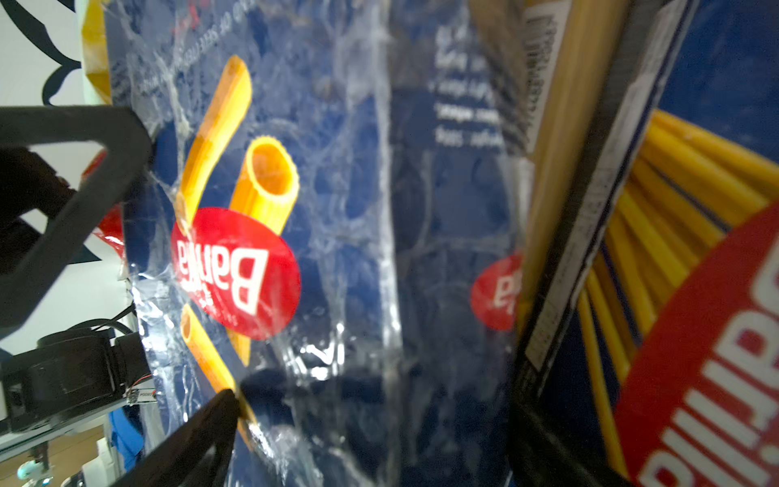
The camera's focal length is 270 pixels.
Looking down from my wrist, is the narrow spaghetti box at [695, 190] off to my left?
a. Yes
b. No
b

